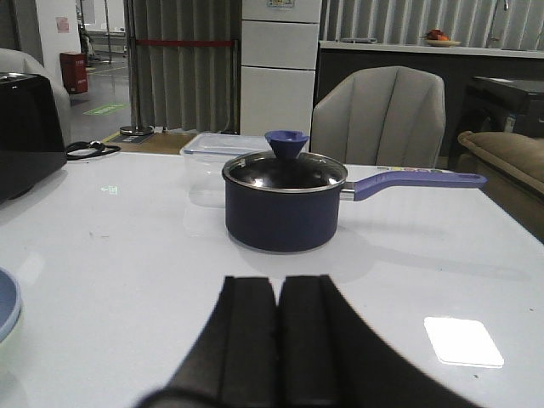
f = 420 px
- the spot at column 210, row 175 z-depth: 0.77 m
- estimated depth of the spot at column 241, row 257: 0.54 m
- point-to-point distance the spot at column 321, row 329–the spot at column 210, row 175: 0.69 m
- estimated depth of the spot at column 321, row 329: 0.09 m
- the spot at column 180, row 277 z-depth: 0.49 m
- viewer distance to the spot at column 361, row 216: 0.68 m
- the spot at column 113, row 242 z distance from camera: 0.56 m
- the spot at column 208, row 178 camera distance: 0.78 m
